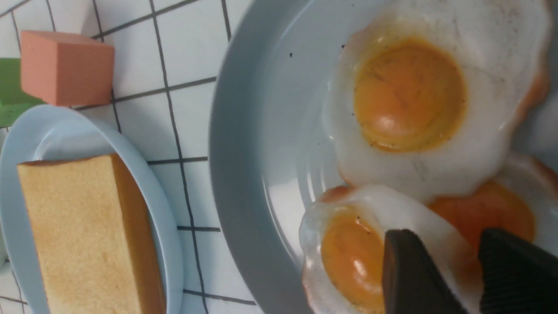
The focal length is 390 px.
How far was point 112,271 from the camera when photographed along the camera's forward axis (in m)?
0.249

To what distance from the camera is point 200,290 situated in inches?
9.64

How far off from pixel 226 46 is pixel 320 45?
56 millimetres

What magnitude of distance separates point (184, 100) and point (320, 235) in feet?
0.414

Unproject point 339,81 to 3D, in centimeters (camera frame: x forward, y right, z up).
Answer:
(15.8, 2.1, 3.3)

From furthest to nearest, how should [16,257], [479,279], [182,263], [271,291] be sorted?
[16,257] > [182,263] > [271,291] > [479,279]

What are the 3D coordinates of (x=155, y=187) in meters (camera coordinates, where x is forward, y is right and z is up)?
(0.236, -0.079, -0.014)

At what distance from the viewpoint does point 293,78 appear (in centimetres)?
18.2

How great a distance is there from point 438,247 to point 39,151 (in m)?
0.300

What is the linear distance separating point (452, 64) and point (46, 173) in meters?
0.262

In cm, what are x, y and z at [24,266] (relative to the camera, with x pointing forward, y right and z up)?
(32.2, -21.3, -8.3)

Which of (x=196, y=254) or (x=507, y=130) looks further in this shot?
(x=196, y=254)

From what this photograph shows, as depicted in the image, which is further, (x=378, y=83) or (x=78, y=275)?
(x=78, y=275)

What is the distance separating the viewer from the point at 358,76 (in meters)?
0.151

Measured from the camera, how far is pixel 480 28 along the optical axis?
0.128m

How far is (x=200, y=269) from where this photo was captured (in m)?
0.241

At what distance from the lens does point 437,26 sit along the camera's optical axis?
5.34 inches

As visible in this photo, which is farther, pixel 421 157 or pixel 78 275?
pixel 78 275

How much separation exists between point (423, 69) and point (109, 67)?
195mm

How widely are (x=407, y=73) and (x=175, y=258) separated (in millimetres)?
168

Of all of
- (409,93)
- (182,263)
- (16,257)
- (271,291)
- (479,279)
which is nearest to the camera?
(479,279)

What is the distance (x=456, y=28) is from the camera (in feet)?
0.434

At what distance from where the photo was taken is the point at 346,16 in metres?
0.163
